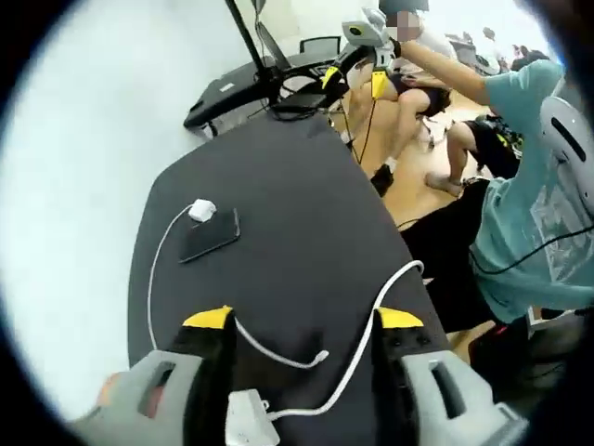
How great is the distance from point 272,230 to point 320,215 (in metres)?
0.087

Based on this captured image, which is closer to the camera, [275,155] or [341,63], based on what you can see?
[341,63]

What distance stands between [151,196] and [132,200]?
3.29 inches

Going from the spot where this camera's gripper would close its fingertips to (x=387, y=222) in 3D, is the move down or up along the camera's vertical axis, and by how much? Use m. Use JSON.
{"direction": "up", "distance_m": 0.052}

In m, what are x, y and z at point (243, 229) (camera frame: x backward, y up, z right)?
(-0.358, -0.012, -0.106)

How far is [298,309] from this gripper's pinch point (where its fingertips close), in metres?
0.150

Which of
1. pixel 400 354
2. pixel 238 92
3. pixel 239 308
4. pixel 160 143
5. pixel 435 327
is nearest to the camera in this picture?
pixel 400 354

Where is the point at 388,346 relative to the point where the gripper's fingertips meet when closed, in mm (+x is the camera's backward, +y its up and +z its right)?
(57, -3, 41)

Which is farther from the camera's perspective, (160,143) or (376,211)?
(160,143)

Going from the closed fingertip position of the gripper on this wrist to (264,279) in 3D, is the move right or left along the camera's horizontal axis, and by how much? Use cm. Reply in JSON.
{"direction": "left", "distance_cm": 5.4}

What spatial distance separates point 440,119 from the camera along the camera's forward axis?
1322mm

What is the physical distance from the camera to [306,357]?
0.714 feet

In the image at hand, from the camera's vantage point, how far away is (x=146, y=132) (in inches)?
24.20

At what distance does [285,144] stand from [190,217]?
0.296 metres

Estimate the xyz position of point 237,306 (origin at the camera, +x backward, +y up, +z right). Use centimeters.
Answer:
(-28.4, -13.2, -10.1)

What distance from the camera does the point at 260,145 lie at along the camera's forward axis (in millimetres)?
490

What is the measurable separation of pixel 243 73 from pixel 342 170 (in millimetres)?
1500

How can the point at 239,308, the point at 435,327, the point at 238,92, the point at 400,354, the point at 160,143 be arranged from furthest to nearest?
the point at 238,92, the point at 160,143, the point at 239,308, the point at 435,327, the point at 400,354

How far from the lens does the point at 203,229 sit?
1.290ft

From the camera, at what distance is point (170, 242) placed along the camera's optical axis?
1.352ft

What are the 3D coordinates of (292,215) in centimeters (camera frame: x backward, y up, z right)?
(-34.2, 1.4, -1.3)

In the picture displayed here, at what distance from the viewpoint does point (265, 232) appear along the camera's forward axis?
1.114 ft

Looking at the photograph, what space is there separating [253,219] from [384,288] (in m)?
0.255

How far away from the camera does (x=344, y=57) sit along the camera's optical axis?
27.5cm

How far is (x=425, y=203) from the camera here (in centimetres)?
105.0

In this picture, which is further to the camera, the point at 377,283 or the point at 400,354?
the point at 377,283

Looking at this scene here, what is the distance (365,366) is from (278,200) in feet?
1.023
